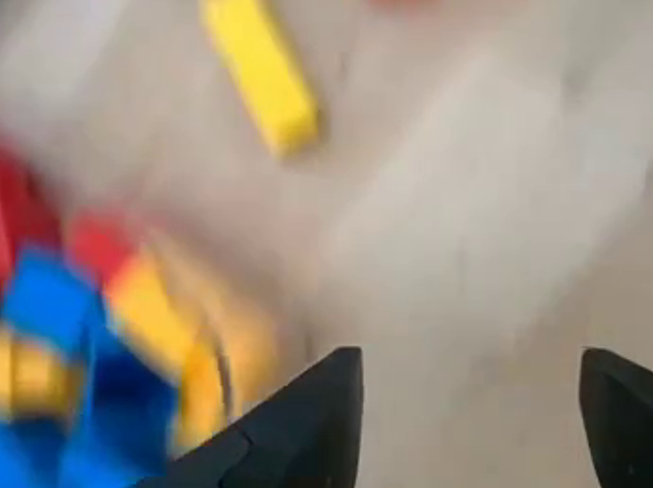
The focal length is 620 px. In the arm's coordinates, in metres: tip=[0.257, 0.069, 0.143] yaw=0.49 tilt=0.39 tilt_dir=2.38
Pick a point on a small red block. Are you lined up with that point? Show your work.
Small red block: pixel (99, 250)
Going straight down, the gripper lands at: (484, 329)
Error right in the picture ≈ -0.151 m
Error up in the picture ≈ 0.033 m
Picture right, in the arm's axes = (cos(yaw), sin(yaw)) = (cos(0.49), sin(0.49)) = (0.882, 0.471)
Picture up, in the arm's axes = (-sin(yaw), cos(yaw)) = (-0.471, 0.882)
Move = error right · picture right + error up · picture up = -0.151 · (0.882, 0.471) + 0.033 · (-0.471, 0.882) = (-0.149, -0.042) m
New position = tip + move = (0.257, 0.069) + (-0.149, -0.042) = (0.108, 0.027) m
Length of the move = √((-0.149)² + (-0.042)²) = 0.155 m
Lined up (within 0.02 m)? 0.155 ≥ 0.02, so no
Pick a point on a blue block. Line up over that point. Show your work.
Blue block: pixel (53, 301)
Going straight down, the gripper lands at: (484, 329)
Error right in the picture ≈ -0.172 m
Error up in the picture ≈ 0.013 m
Picture right, in the arm's axes = (cos(yaw), sin(yaw)) = (cos(0.49), sin(0.49)) = (0.882, 0.471)
Picture up, in the arm's axes = (-sin(yaw), cos(yaw)) = (-0.471, 0.882)
Move = error right · picture right + error up · picture up = -0.172 · (0.882, 0.471) + 0.013 · (-0.471, 0.882) = (-0.158, -0.070) m
New position = tip + move = (0.257, 0.069) + (-0.158, -0.070) = (0.099, -0.001) m
Length of the move = √((-0.158)² + (-0.070)²) = 0.173 m
Lined up before the move (within 0.02 m)? 0.173 ≥ 0.02, so no
